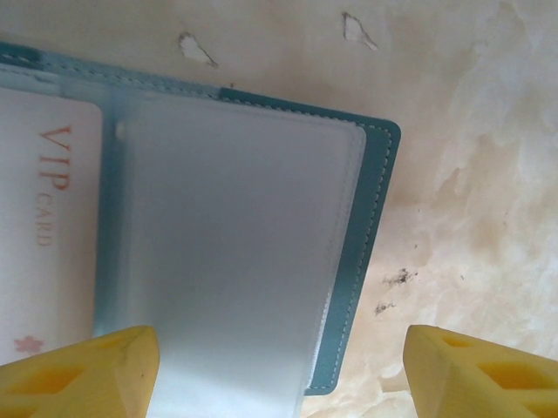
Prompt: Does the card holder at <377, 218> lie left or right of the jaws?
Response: right

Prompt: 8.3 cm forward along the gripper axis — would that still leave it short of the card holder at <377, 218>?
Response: nope

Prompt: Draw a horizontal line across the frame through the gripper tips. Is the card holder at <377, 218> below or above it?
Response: above

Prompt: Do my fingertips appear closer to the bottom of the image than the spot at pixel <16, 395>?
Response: nope

